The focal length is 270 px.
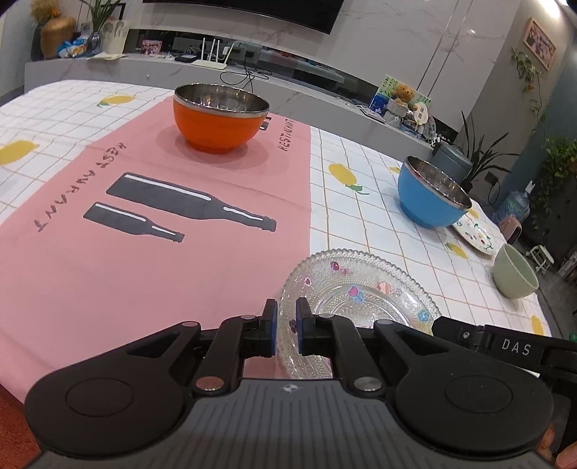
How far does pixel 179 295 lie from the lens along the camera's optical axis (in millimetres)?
178

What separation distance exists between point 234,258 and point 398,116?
1680 millimetres

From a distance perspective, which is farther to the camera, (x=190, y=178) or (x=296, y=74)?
(x=296, y=74)

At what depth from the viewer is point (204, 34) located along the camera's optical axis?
4.158 feet

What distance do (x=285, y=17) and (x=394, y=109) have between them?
2.906 ft

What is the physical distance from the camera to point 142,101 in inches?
15.91

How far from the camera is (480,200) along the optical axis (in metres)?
2.004

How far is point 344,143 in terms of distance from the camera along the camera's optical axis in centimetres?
53.5

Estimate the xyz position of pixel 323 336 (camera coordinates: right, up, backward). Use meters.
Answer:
(0.013, -0.037, -0.099)

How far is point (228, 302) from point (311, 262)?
0.227 feet

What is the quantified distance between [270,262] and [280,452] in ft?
0.631

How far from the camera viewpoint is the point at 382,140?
1497mm

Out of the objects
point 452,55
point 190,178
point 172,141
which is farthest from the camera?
point 452,55

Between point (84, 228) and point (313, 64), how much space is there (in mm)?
1716

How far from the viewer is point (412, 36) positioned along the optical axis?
1.213 metres

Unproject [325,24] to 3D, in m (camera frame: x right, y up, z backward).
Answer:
(0.210, 1.240, -1.164)

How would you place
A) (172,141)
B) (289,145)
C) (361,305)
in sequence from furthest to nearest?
(289,145) → (172,141) → (361,305)

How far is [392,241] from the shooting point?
320 millimetres

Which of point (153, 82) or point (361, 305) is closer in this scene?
point (361, 305)

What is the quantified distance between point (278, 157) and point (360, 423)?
369 mm

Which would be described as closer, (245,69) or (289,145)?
(289,145)

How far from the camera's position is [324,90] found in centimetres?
154.0

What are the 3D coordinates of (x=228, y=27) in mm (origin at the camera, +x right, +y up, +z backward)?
(-378, 1327, -1248)
